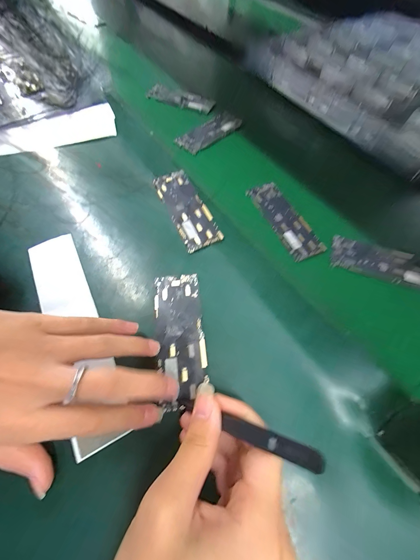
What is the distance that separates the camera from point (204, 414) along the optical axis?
0.147 metres

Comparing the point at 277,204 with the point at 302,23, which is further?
the point at 302,23

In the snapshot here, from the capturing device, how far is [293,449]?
0.118 meters

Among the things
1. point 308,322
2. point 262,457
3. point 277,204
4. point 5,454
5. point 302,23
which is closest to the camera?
point 262,457

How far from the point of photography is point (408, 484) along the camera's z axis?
0.544 feet

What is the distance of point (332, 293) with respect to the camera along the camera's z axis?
241 mm

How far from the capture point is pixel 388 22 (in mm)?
489

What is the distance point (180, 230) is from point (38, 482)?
0.797ft

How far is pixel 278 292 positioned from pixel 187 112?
0.384 metres

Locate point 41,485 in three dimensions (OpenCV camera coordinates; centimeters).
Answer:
(-11.6, 14.1, 15.4)

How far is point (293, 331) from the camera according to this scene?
214 mm

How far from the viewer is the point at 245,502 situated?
0.111m

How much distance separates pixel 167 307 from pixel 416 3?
0.883m

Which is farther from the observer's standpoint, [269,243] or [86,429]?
[269,243]

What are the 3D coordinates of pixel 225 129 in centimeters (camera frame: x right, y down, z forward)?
(2.6, -25.1, 37.4)

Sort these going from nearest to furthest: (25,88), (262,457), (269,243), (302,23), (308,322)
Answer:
(262,457), (308,322), (269,243), (25,88), (302,23)

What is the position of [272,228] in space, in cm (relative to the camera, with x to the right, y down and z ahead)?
(7.8, -6.5, 28.0)

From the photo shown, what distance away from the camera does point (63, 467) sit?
171 mm

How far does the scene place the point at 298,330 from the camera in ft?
0.705

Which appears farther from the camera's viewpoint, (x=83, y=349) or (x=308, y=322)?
(x=308, y=322)

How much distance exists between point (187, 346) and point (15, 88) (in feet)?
1.652

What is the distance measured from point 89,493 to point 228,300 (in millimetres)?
187

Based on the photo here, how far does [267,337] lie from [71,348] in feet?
0.531
